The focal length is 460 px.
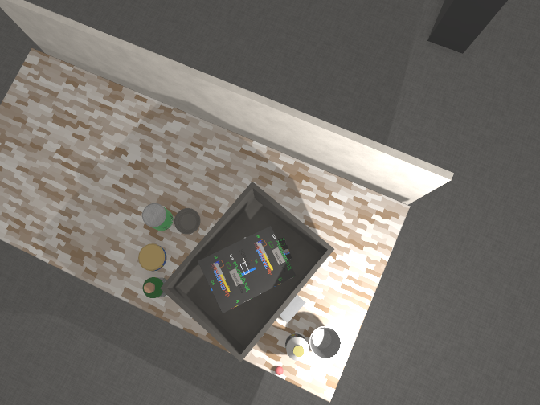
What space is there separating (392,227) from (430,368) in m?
1.08

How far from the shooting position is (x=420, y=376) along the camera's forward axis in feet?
7.20

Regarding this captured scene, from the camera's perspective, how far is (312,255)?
1446 mm

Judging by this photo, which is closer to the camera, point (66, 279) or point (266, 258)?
point (266, 258)

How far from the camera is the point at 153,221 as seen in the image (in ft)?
4.45

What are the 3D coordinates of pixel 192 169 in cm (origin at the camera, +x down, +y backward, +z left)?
(-10.8, -149.7, 25.7)

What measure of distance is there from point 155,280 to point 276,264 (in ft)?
1.17

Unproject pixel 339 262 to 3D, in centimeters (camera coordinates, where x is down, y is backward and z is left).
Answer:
(18.7, -144.5, -21.5)

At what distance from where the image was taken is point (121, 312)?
2.24 metres

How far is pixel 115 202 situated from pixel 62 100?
16.46 inches

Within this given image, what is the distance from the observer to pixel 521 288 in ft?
7.43

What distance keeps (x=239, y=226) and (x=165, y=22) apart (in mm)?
1582

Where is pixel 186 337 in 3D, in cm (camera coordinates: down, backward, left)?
(66.2, -222.1, 40.9)

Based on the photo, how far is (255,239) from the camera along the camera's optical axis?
4.341 feet

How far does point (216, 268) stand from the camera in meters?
1.28

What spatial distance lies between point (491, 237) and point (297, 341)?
1434 mm

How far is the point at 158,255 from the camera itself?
1.41m

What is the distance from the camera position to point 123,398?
2.17 m

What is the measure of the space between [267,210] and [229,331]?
397 mm
